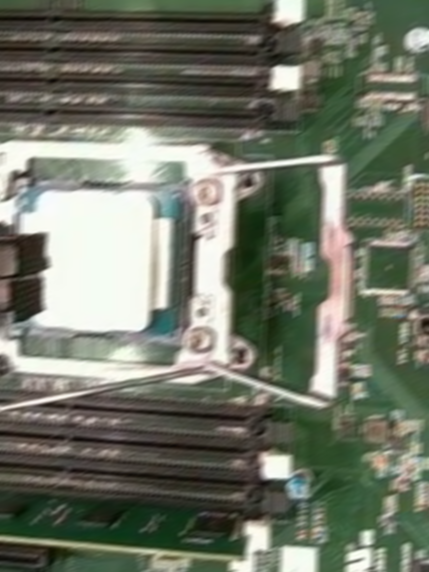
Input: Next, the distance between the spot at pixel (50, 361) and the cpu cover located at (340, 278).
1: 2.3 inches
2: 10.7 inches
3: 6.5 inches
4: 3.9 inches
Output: 4
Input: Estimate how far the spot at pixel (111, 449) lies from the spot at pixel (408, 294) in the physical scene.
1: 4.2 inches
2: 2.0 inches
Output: 1
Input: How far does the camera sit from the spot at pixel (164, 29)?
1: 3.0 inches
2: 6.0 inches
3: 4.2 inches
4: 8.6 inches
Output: 4
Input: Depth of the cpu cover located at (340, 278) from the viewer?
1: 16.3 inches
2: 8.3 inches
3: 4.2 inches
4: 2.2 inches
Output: 2
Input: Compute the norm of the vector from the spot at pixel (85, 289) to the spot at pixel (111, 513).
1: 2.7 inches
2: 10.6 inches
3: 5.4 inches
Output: 1
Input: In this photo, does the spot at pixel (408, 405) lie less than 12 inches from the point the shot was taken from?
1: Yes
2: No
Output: 1
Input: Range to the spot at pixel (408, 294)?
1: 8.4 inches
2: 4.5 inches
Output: 1
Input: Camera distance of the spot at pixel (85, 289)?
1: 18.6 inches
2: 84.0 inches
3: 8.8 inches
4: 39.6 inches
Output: 3
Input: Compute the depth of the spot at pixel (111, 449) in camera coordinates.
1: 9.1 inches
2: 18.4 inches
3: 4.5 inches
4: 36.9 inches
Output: 1
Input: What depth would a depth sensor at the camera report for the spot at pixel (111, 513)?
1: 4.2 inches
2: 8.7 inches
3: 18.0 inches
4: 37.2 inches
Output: 2
